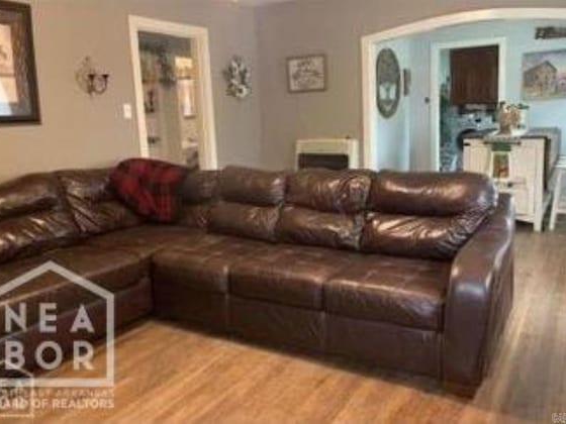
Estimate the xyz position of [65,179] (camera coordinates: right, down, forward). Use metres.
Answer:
(-1.53, -0.23, 3.62)

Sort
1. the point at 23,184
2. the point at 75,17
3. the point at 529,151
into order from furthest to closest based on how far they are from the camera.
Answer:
1. the point at 529,151
2. the point at 75,17
3. the point at 23,184

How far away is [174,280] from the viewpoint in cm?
311

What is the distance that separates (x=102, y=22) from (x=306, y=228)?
8.21 ft

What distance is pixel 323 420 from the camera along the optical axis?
217 cm

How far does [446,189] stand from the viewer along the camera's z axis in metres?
2.88

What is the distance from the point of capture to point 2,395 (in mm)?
2489

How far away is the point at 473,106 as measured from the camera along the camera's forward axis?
799cm

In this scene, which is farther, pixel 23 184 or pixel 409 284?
pixel 23 184

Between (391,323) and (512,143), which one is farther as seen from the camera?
(512,143)

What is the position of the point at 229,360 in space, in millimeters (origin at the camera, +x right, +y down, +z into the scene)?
(-284, 797, 2749)

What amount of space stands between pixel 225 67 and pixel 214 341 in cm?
340

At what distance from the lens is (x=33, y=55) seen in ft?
12.2

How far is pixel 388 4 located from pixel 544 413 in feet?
13.5

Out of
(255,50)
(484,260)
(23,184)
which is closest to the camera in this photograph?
(484,260)

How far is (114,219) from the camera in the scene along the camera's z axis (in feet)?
12.4

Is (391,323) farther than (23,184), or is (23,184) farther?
(23,184)

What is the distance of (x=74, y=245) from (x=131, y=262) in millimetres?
587

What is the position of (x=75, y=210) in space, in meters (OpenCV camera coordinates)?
(-1.45, -0.01, 3.59)

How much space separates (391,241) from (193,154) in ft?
14.2

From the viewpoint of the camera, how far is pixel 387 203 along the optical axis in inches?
120

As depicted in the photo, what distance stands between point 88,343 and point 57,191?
3.79 ft

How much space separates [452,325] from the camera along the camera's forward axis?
222 centimetres
